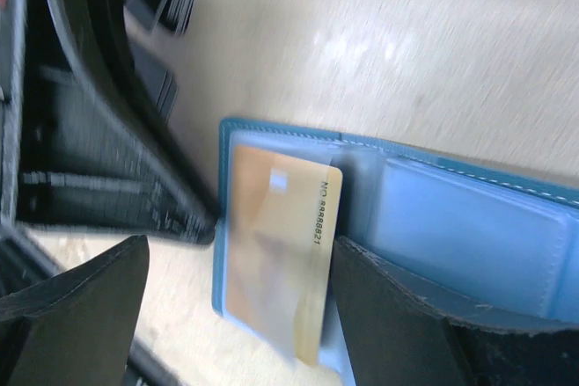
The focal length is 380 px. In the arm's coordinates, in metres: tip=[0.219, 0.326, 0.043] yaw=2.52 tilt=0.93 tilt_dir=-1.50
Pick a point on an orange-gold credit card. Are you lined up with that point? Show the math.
Orange-gold credit card: pixel (284, 185)
Where the gripper would land if lowered vertically: (269, 235)
Offset right in the picture ≈ 0.008 m
Offset up in the picture ≈ 0.023 m
Picture right, in the arm's axes = (cos(yaw), sin(yaw)) = (cos(2.52), sin(2.52)) = (-0.813, 0.582)
Picture up, in the arm's axes = (-sin(yaw), cos(yaw)) = (-0.582, -0.813)
Move = offset right * picture right + offset up * picture up = 0.008 * (-0.813, 0.582) + 0.023 * (-0.582, -0.813) = (-0.020, -0.014) m
Target = tip + move = (0.219, 0.326) + (-0.020, -0.014) = (0.199, 0.312) m
Distance to move = sqrt((-0.020)^2 + (-0.014)^2) = 0.024 m
Lined up (within 0.02 m)? 0.024 >= 0.02, so no
